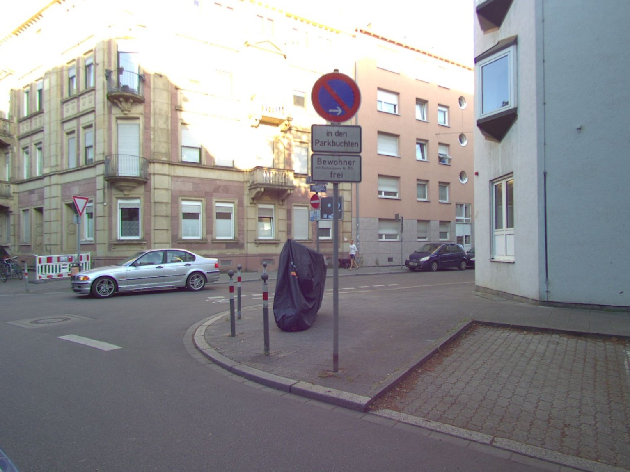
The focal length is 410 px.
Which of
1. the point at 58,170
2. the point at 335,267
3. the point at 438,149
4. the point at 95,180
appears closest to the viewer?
the point at 335,267

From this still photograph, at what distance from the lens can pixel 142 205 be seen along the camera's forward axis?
18.2m

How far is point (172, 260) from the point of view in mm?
13016

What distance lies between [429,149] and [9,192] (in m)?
26.7

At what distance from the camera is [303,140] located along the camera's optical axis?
183 inches

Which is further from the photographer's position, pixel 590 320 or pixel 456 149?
pixel 456 149

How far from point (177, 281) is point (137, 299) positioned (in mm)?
1569

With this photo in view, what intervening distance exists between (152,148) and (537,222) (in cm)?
1589

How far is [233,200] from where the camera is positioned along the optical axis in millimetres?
20612

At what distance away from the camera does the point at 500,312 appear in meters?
8.07

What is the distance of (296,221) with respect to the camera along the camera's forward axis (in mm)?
22907

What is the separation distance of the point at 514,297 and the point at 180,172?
15177 mm

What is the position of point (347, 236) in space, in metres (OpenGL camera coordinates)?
(1.95, 0.01, -24.49)

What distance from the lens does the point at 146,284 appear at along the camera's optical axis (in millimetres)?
12219

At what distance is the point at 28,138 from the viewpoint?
23.2 meters

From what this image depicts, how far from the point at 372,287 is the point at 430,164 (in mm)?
16342

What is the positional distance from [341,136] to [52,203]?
850 inches

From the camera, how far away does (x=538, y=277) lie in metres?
8.87

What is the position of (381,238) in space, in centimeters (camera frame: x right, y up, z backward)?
(431, -18, -2645)

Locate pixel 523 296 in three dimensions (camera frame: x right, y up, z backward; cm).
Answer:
(479, -136, -953)

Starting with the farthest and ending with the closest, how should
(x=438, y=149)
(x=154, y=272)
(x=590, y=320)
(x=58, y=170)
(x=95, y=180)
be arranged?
(x=438, y=149) > (x=58, y=170) > (x=95, y=180) > (x=154, y=272) > (x=590, y=320)

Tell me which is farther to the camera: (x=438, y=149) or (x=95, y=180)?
(x=438, y=149)

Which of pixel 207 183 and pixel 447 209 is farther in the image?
pixel 447 209
